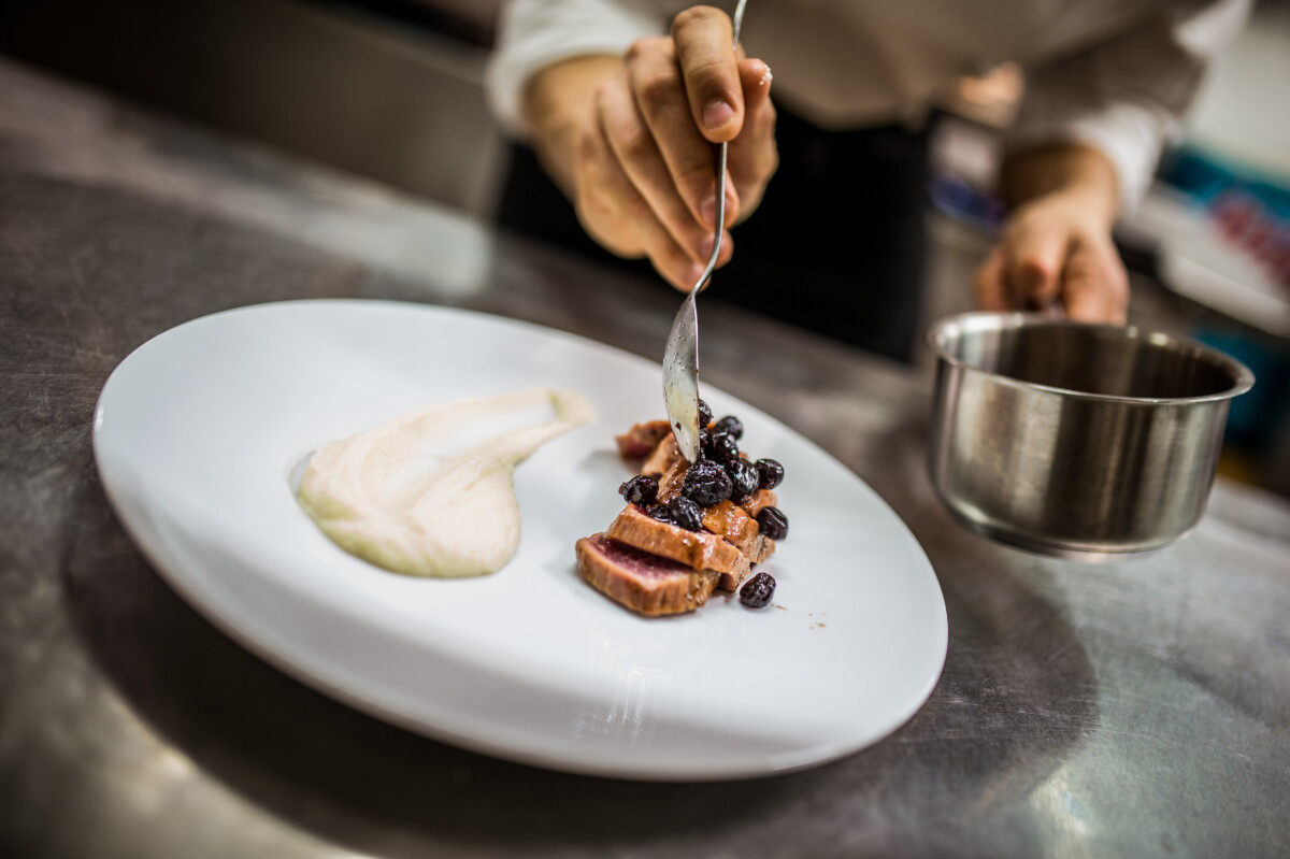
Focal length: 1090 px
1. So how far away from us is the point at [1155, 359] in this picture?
55.0 cm.
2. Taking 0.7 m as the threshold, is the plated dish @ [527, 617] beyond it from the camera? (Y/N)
N.
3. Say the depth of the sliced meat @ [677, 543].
40.1 cm.
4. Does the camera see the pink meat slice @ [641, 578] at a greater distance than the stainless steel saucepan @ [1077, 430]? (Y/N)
N.
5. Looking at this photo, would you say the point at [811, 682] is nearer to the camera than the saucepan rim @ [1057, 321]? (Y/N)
Y.
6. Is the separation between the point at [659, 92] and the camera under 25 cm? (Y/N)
N.
